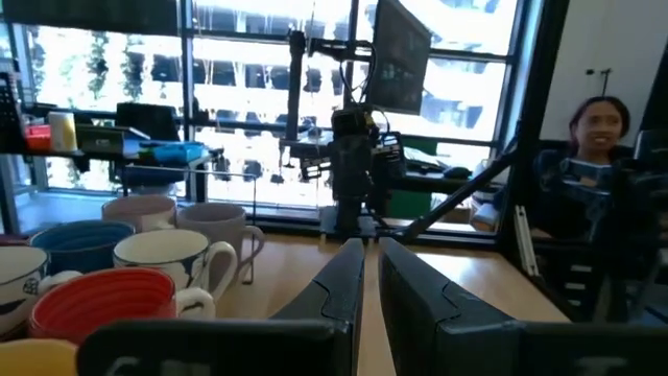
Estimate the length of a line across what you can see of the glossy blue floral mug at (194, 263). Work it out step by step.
Real size ≈ 11.2 cm
Edge pixels: (125, 239), (233, 277)
Apparent size = sqrt((233 - 125)^2 + (277 - 239)^2) = 114 px
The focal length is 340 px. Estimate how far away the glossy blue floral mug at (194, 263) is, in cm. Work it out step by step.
Distance from the camera = focal length * real size / apparent size = 340 * 11.2 / 114 = 33.4 cm
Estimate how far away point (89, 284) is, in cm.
26.1
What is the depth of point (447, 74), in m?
3.343
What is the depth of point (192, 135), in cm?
326.5
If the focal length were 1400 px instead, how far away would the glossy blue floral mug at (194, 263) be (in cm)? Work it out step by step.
Distance from the camera = focal length * real size / apparent size = 1400 * 11.2 / 114 = 137.5 cm
